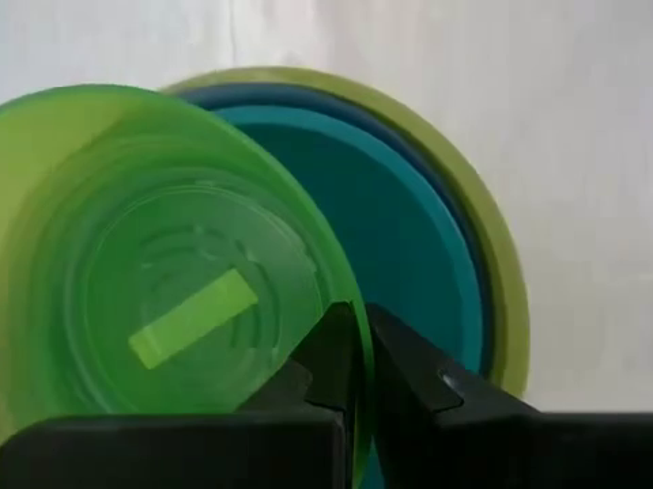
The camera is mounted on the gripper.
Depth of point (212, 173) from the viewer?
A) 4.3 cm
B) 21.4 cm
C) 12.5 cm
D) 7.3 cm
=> C)
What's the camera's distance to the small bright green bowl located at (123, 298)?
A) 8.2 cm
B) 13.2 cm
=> B)
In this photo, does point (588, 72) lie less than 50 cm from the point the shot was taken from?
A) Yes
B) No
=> A)
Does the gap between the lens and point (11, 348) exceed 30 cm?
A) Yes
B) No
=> B)
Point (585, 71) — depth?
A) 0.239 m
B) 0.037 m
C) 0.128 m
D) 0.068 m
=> A)
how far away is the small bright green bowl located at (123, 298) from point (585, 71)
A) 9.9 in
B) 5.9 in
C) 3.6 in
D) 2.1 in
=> A)
